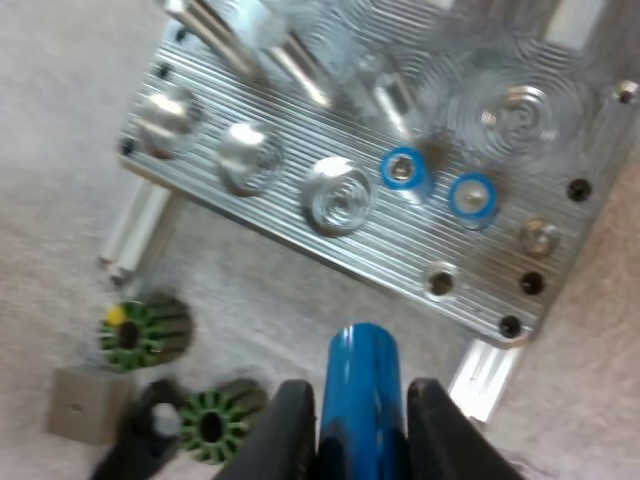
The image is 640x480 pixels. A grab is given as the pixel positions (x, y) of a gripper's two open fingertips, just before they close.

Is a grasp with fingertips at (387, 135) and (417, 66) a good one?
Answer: Yes

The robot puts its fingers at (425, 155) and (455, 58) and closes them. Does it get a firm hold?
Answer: No

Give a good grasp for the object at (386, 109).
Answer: [[377, 131], [405, 62]]

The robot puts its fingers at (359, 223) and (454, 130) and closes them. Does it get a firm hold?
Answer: Yes

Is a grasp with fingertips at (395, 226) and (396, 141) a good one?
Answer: Yes

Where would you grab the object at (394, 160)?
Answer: [[383, 214], [434, 145]]

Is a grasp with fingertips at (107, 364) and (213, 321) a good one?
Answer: Yes

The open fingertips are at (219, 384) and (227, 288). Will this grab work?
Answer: No

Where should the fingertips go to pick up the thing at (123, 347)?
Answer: [[155, 285], [160, 382]]

